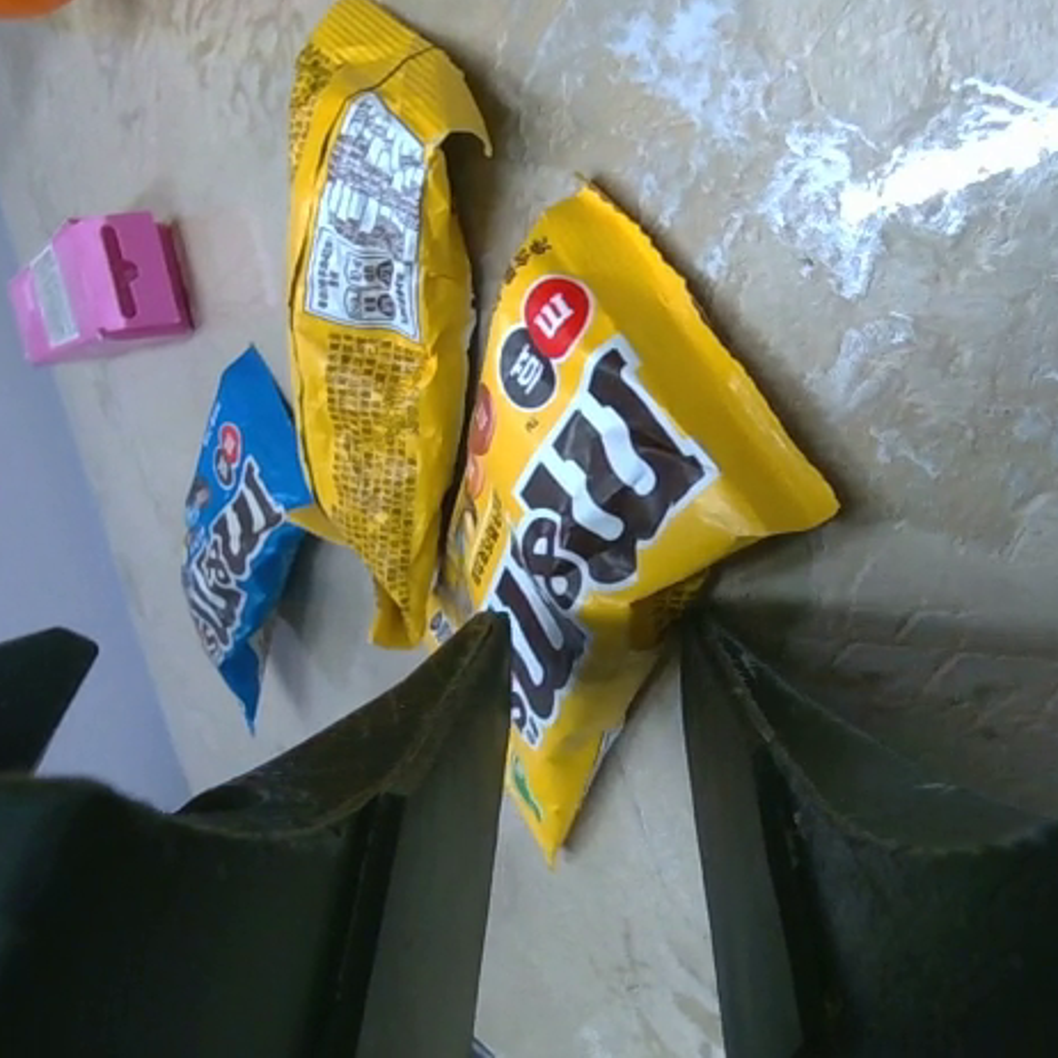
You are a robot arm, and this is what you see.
Operator: What's the real length of the yellow packet at <383, 319>, longest dimension (meters)? Just the number.
Robot: 0.126
Operator: What's the actual width across the yellow packet at <383, 319> (meters)? Just the number.
Robot: 0.034
Operator: So how far away from us is the yellow packet at <383, 319> in this picture (meters)? Just the number.
Robot: 0.168
